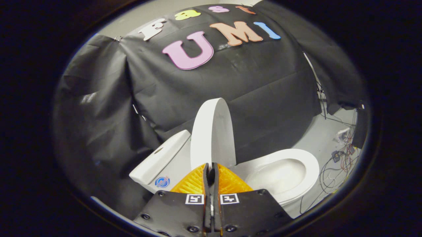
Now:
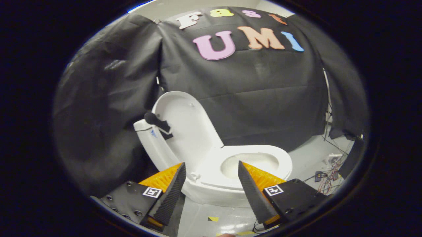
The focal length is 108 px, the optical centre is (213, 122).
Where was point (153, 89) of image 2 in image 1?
[134, 122]
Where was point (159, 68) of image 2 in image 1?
[132, 94]
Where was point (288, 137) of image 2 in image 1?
[293, 129]
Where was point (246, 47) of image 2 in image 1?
[224, 46]
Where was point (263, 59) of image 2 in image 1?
[246, 55]
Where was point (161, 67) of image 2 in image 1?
[134, 92]
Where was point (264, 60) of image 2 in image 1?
[248, 56]
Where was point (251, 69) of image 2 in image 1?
[237, 70]
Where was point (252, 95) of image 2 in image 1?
[247, 99]
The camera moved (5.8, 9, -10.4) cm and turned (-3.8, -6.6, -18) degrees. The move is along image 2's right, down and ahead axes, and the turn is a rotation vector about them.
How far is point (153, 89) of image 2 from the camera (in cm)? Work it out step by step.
Same point in image 1: (134, 122)
Lens distortion: too large to triangulate
Depth by eye ≈ 62.7 cm
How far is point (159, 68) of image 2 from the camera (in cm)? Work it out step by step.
Same point in image 1: (132, 94)
Lens distortion: too large to triangulate
Depth by eye ≈ 68.2 cm
